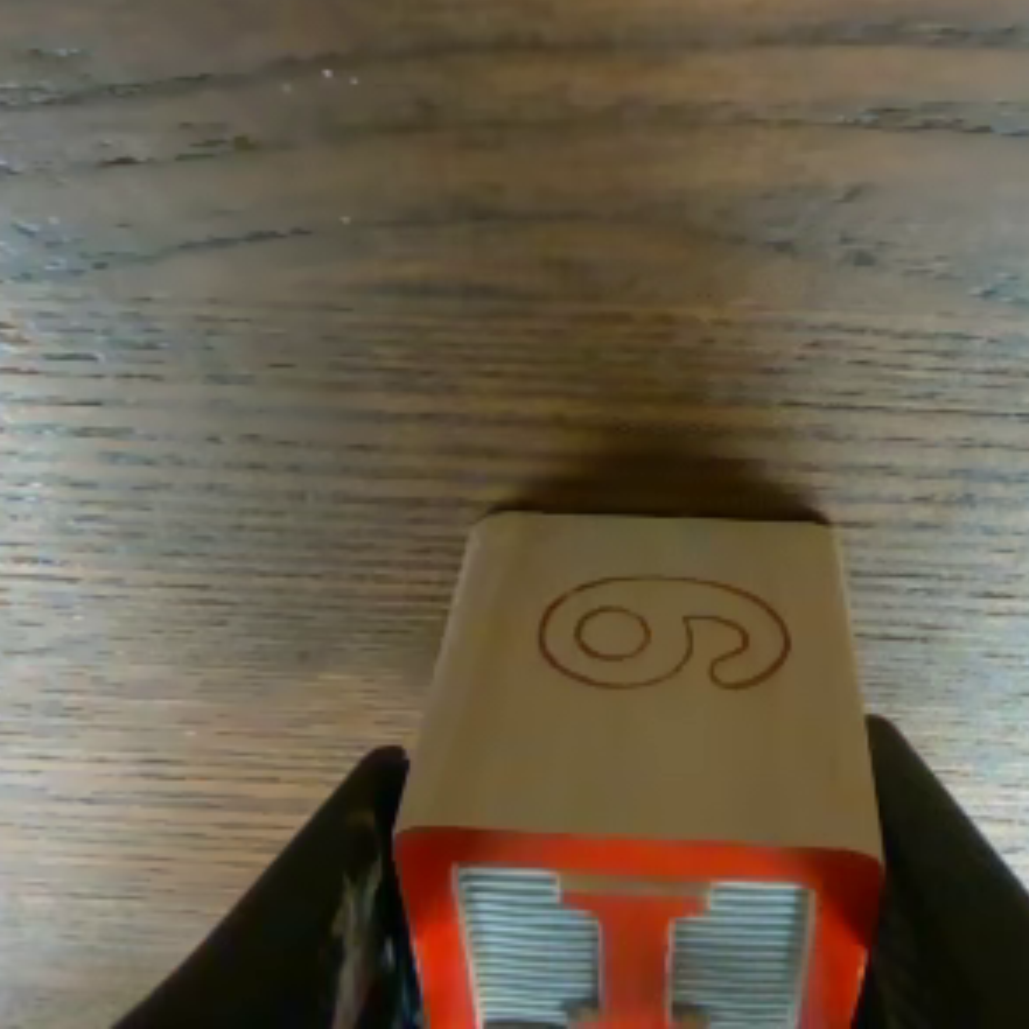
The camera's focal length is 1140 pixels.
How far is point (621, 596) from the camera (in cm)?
8.6
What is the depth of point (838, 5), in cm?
7.1
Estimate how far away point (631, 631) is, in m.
0.083
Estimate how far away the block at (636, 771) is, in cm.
7.5
